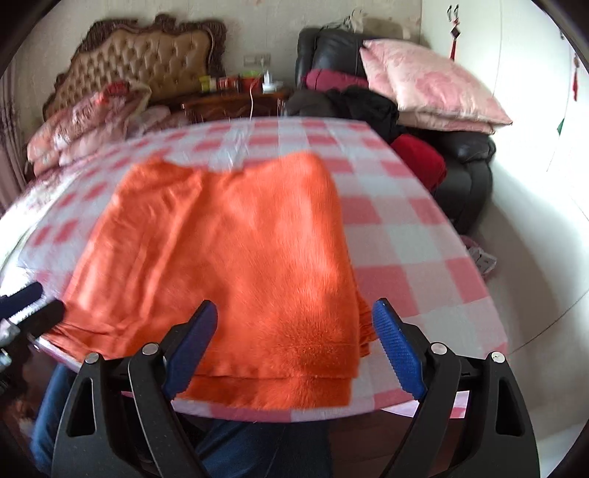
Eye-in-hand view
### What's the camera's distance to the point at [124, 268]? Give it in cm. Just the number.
16

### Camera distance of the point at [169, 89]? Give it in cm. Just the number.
111

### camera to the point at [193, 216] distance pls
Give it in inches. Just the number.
8

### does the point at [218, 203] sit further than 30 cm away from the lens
no

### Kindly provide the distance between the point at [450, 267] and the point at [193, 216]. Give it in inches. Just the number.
11

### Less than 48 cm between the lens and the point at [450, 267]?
yes

